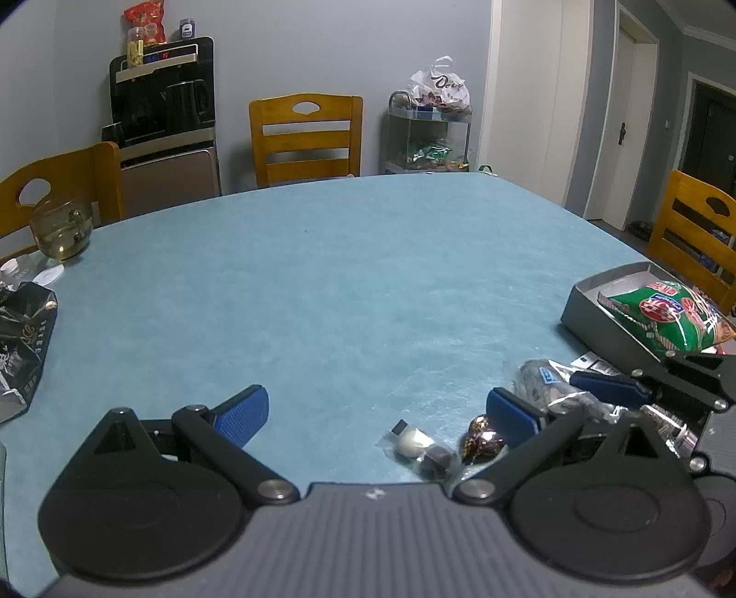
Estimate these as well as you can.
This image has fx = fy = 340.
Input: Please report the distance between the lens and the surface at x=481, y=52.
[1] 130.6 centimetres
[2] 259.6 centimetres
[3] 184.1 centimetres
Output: 1
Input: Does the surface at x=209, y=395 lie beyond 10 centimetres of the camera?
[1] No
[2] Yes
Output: 2
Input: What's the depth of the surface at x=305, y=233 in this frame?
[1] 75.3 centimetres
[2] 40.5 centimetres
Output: 2
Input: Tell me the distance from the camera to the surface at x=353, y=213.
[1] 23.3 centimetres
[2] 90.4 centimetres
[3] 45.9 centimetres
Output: 3
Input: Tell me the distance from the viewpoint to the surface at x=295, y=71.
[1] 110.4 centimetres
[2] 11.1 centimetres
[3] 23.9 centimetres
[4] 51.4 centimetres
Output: 1
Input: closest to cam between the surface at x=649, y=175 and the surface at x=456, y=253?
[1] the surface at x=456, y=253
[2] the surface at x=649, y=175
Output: 1
